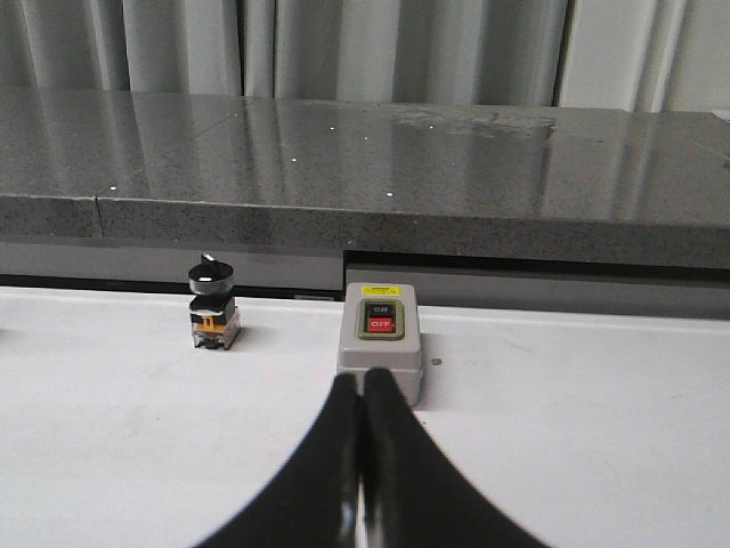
whats closer to the camera the grey box at column 379, row 353 or pixel column 184, row 492
Pixel column 184, row 492
Pixel column 205, row 260 — depth?
44.3 centimetres
Pixel column 419, row 380 closer than pixel column 530, row 341?
Yes
In this picture, how far from the camera is pixel column 313, row 322?
50.6 centimetres
Let me check the distance from pixel column 16, row 67 to the grey box at column 379, row 353.
107.8 centimetres
Find the distance between pixel column 16, row 67 and the camera.
109.7 centimetres
